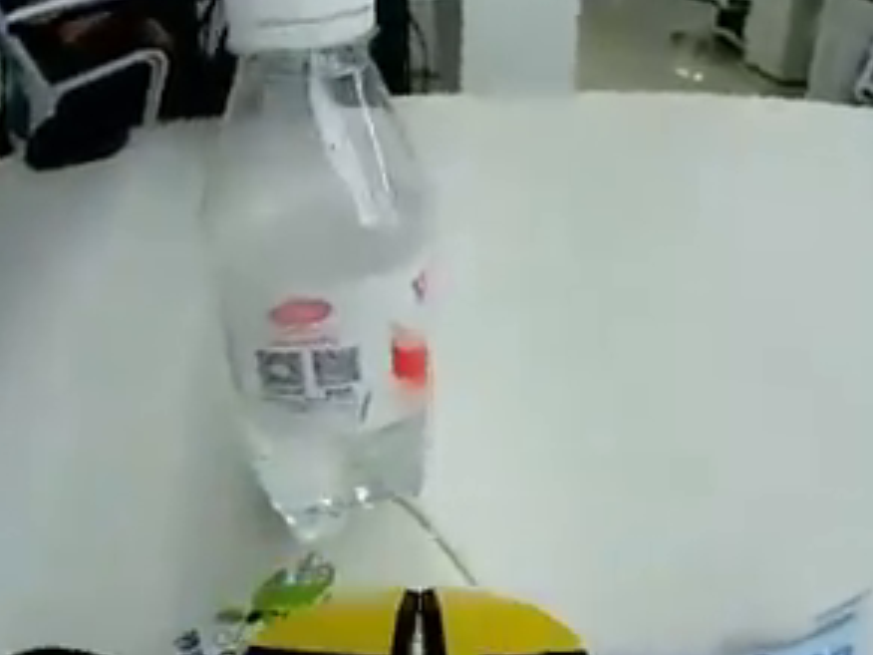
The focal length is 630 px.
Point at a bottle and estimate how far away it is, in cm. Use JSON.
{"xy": [312, 201], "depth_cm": 13.0}
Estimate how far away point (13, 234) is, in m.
0.379
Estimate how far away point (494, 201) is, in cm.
40.0
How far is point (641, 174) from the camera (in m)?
0.440
